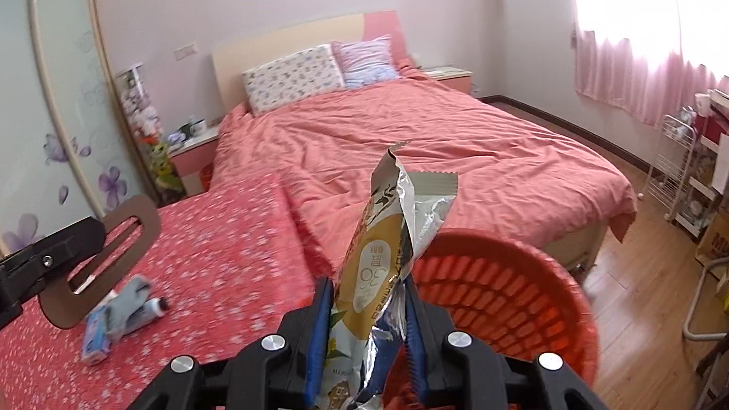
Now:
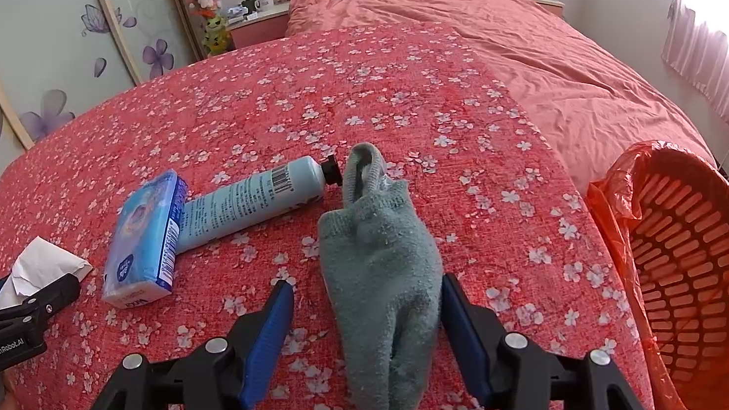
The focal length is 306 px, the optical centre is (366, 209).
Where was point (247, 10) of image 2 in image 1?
[184, 136]
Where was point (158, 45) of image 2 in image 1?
[111, 172]
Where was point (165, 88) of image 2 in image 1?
hidden
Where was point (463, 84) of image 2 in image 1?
[249, 237]
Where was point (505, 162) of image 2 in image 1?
[242, 290]
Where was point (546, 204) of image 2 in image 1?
[252, 312]
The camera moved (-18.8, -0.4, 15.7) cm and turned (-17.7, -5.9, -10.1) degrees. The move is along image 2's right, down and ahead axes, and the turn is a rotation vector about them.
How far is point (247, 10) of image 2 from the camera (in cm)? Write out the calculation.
Same point in image 1: (184, 136)
Lens distortion: too large to triangulate
Depth ≈ 154.1 cm
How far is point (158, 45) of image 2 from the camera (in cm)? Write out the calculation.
Same point in image 1: (111, 172)
Lens distortion: too large to triangulate
Depth ≈ 134.3 cm
